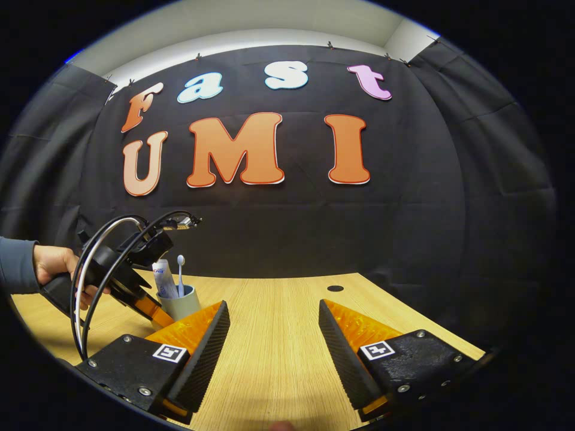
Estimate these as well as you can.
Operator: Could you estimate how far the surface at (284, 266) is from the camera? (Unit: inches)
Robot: Looks like 27.5 inches.
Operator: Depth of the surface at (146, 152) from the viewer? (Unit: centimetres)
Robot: 67.2 centimetres, roughly.
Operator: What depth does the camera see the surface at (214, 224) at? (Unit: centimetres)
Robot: 68.0 centimetres or so.
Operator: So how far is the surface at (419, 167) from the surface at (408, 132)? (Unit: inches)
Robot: Around 7.2 inches, point to point.
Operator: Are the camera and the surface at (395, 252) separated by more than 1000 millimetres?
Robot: no
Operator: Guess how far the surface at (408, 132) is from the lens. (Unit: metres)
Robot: 0.642 metres, roughly.
